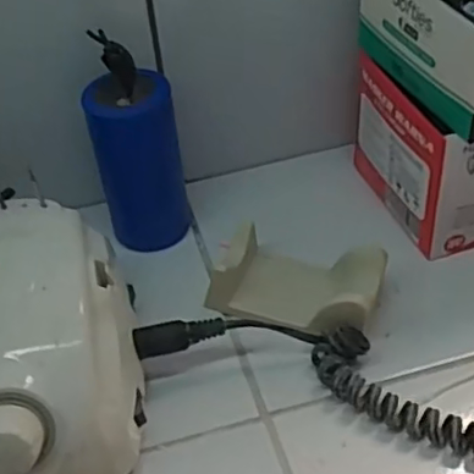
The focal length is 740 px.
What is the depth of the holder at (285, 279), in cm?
40.7
